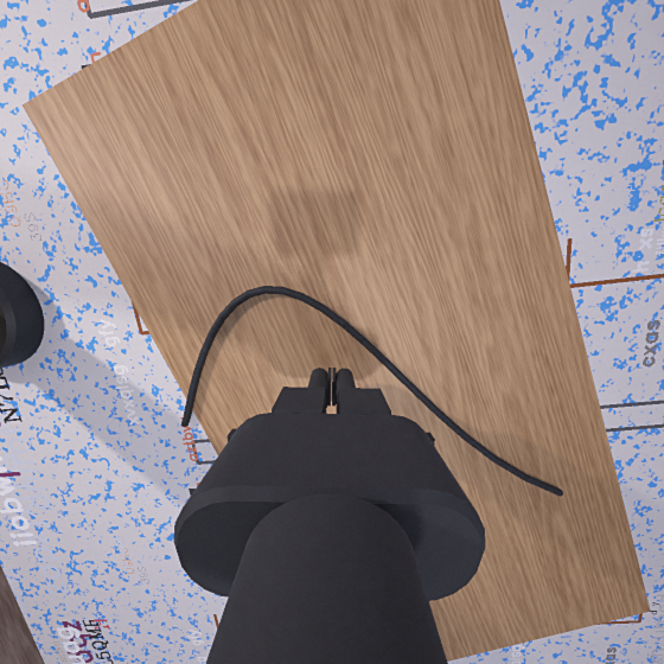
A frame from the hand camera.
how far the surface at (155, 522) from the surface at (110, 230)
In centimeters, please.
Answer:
26.2 cm.
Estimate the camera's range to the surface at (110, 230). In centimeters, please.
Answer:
17.8 cm.
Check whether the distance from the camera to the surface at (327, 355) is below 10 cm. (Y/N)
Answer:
N.
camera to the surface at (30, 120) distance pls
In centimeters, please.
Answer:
16.6 cm.
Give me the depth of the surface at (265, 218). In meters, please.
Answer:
0.173 m.
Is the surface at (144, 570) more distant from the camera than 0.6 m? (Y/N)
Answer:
N.
